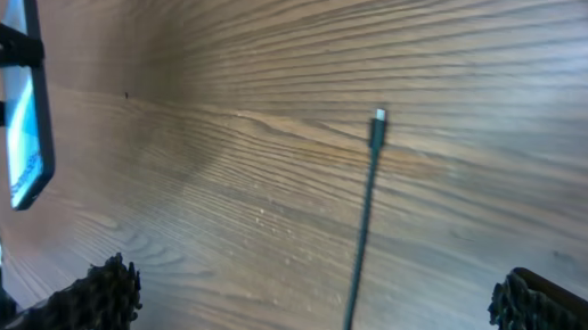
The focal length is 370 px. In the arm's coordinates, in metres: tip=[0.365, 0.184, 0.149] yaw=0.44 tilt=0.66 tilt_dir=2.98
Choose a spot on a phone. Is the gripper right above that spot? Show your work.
Phone: at (27, 95)
Going straight down, the gripper lands at: (465, 190)
Offset right in the picture ≈ -0.241 m
Offset up in the picture ≈ 0.059 m
Picture right, in the arm's axes = (cos(yaw), sin(yaw)) = (cos(0.44), sin(0.44)) = (0.905, 0.426)
Picture up, in the arm's axes = (-sin(yaw), cos(yaw)) = (-0.426, 0.905)
Move = offset right × picture right + offset up × picture up = -0.241 × (0.905, 0.426) + 0.059 × (-0.426, 0.905) = (-0.243, -0.049) m
Goal = tip + move = (0.365, 0.184) + (-0.243, -0.049) = (0.122, 0.135) m
Length of the move = √((-0.243)² + (-0.049)²) = 0.248 m
Lined up (within 0.02 m)? 0.248 ≥ 0.02, so no
